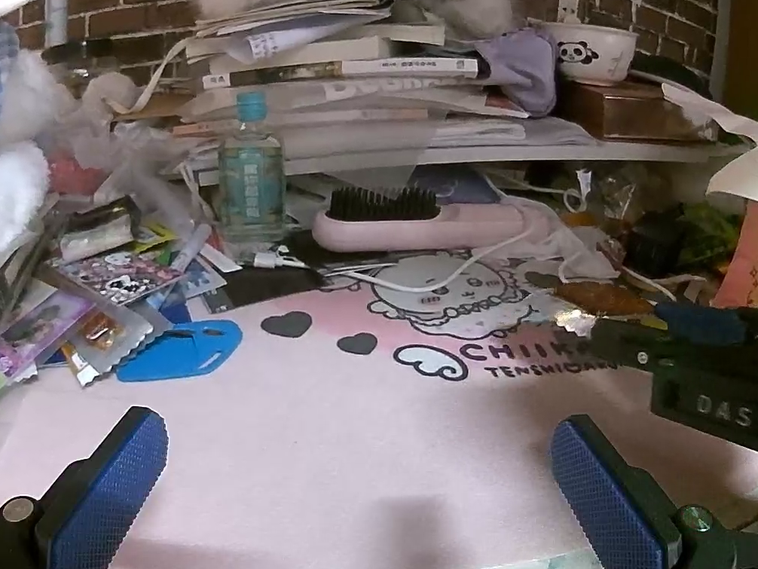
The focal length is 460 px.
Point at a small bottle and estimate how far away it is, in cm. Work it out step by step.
Position in the image: (251, 154)
Edges: (218, 174), (283, 175)
Apparent size = √((283 - 218)² + (175 - 174)²) = 65 px
True size ≈ 5.0 cm
Depth = focal length × true size / apparent size = 460 × 5.0 / 65 = 35.4 cm
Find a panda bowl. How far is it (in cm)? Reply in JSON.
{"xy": [594, 56], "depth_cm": 38.0}
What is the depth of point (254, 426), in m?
0.194
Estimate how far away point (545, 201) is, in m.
0.442
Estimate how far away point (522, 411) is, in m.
0.210
